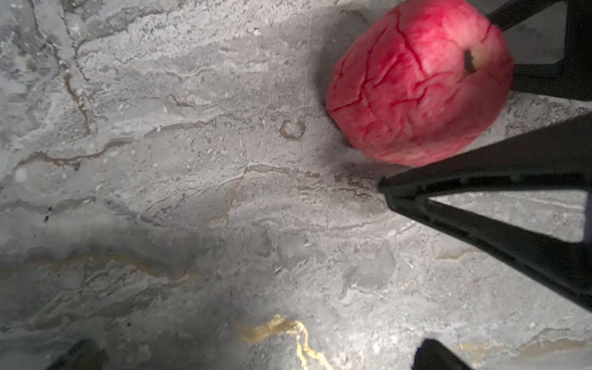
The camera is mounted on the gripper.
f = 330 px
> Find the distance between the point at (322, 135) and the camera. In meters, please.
0.176
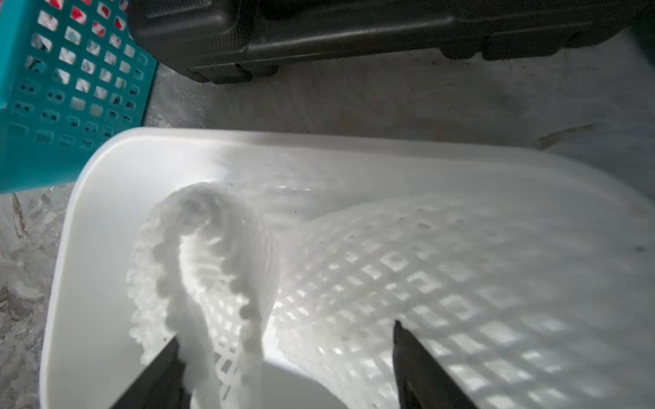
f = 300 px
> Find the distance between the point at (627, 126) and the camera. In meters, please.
0.142
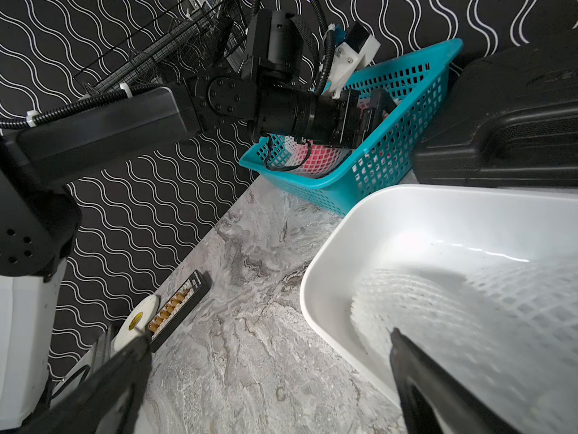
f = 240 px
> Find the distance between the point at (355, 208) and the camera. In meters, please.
0.275
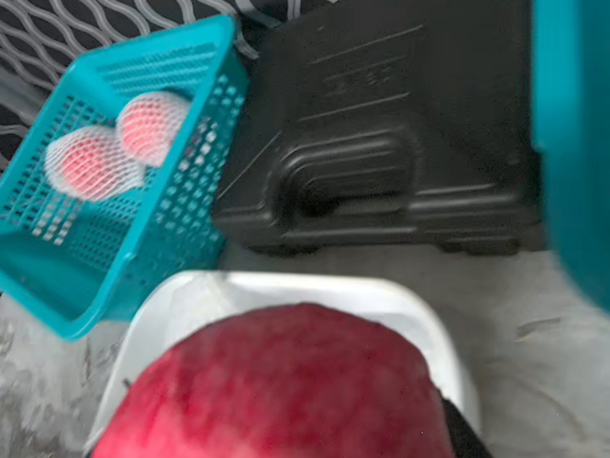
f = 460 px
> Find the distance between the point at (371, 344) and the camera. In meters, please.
0.082
